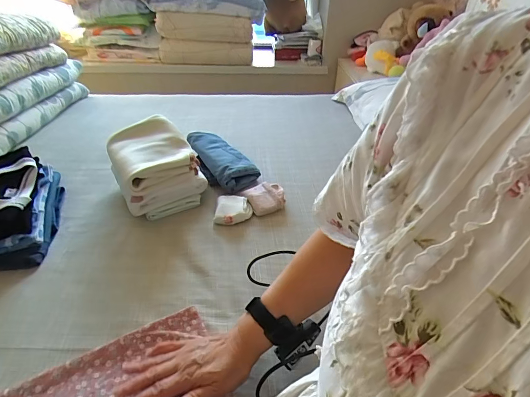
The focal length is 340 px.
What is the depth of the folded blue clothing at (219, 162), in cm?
84.1
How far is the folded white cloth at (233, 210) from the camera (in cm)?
72.3
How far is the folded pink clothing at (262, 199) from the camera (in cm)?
75.7
